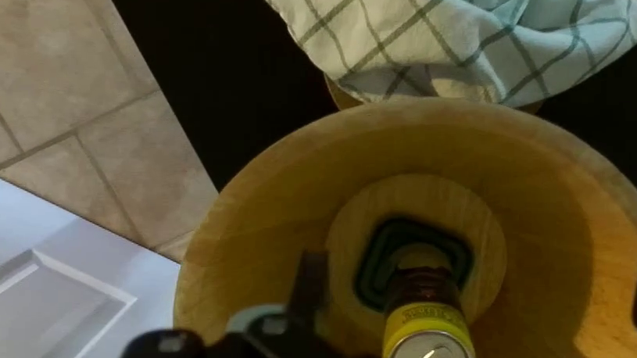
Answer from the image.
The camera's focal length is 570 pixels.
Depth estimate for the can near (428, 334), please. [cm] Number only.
33.1
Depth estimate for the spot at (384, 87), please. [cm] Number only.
39.7
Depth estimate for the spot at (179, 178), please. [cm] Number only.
127.2
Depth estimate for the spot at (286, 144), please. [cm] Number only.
31.7
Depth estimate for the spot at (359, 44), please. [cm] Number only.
37.3
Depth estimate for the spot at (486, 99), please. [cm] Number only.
35.0
